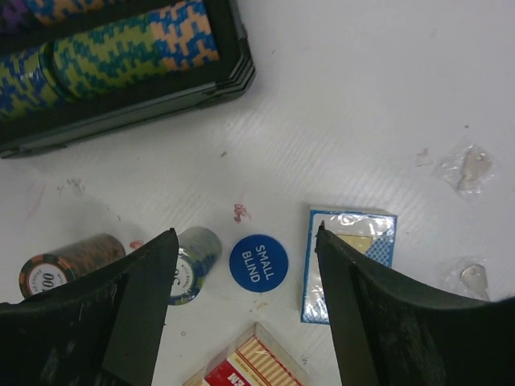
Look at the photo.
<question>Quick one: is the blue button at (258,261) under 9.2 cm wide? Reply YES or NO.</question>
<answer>YES.</answer>
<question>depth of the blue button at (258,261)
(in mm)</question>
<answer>262 mm.</answer>
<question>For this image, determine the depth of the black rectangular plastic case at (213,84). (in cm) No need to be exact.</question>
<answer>20 cm.</answer>
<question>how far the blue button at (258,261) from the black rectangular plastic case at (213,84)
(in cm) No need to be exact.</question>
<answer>14 cm.</answer>
